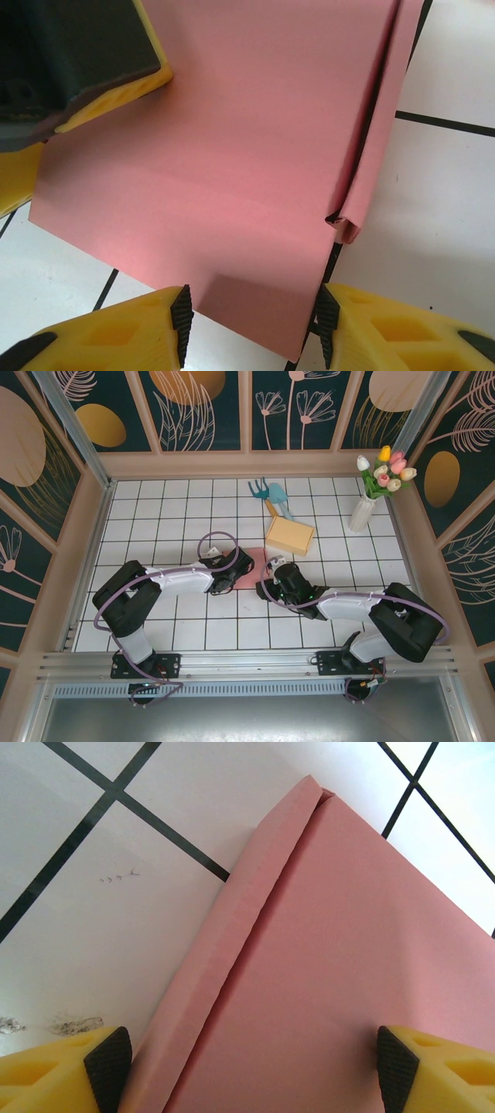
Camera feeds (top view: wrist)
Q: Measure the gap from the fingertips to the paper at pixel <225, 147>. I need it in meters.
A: 0.050 m
